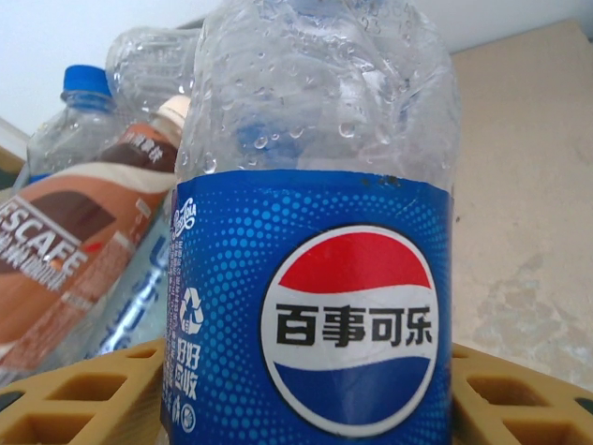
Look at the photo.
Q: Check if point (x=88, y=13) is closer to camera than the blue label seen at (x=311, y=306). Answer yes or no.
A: no
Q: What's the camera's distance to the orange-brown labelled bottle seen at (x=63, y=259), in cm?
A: approx. 14.7 cm
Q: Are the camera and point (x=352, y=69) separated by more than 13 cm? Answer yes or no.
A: no
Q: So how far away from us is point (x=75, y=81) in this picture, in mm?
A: approx. 222 mm
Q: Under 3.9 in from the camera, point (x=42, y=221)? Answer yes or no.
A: no
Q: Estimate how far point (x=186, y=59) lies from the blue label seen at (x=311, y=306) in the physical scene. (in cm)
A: approx. 19.0 cm
